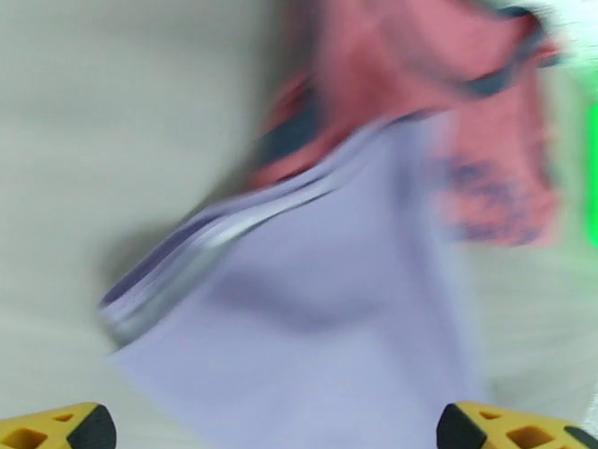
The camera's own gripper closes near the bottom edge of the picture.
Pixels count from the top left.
[request] Under 54cm from my fingertips to the cloth at (x=395, y=51)? Format: JSON
[reply] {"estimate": true}
[request] Looking at this photo, what's the depth of the lavender garment at (x=313, y=353) in cm? A rough figure will do. Format: JSON
[reply] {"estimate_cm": 24}
[request] Does the hand's line of travel pass the lavender garment at (x=313, y=353) at a distance of 3.8cm or less? Format: JSON
[reply] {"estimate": false}
